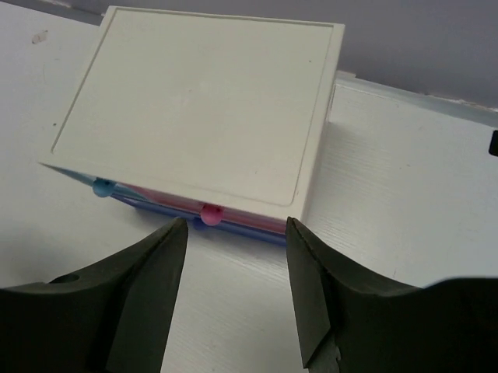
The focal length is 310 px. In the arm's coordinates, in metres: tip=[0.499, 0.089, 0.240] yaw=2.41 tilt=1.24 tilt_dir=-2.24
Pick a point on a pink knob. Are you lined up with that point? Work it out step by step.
Pink knob: at (210, 214)
Going straight down, the gripper lands at: (274, 268)
Gap right in the image ≈ -0.041 m
Gap up in the image ≈ 0.032 m
Image right, in the arm's axes = (cos(yaw), sin(yaw)) = (cos(2.41), sin(2.41)) = (-0.744, 0.668)
Image up, in the arm's axes = (-sin(yaw), cos(yaw)) = (-0.668, -0.744)
Move = gap right × image right + gap up × image up = -0.041 × (-0.744, 0.668) + 0.032 × (-0.668, -0.744) = (0.009, -0.051) m
Target = tip + move = (0.499, 0.089) + (0.009, -0.051) = (0.508, 0.038) m
Length of the move = √(0.009² + (-0.051)²) = 0.052 m
Lined up (within 0.02 m)? 0.052 ≥ 0.02, so no
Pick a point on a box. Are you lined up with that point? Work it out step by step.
Box: at (202, 101)
Going straight down, the gripper lands at: (274, 268)
Gap right in the image ≈ -0.042 m
Gap up in the image ≈ 0.117 m
Image right, in the arm's axes = (cos(yaw), sin(yaw)) = (cos(2.41), sin(2.41)) = (-0.744, 0.668)
Image up, in the arm's axes = (-sin(yaw), cos(yaw)) = (-0.668, -0.744)
Move = gap right × image right + gap up × image up = -0.042 × (-0.744, 0.668) + 0.117 × (-0.668, -0.744) = (-0.047, -0.115) m
Target = tip + move = (0.499, 0.089) + (-0.047, -0.115) = (0.452, -0.026) m
Length of the move = √((-0.047)² + (-0.115)²) = 0.124 m
Lined up (within 0.02 m)? 0.124 ≥ 0.02, so no
